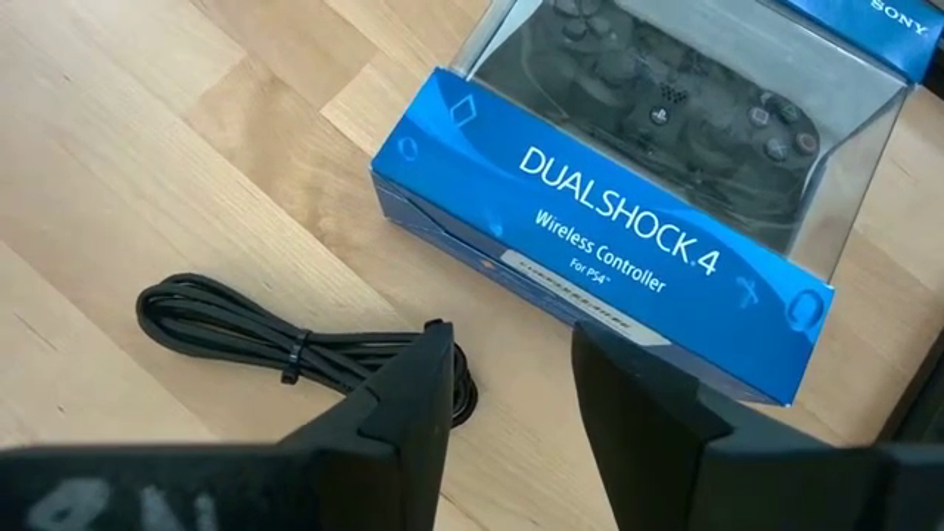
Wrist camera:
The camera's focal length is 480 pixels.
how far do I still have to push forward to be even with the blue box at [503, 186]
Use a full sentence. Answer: The approach depth from the fingertips to the blue box at [503, 186] is about 7.5cm.
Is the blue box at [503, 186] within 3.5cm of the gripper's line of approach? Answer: yes
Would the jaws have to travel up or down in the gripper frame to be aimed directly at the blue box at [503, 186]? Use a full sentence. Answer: In the tool frame, pointing straight at the blue box at [503, 186] requires the gripper to move up.
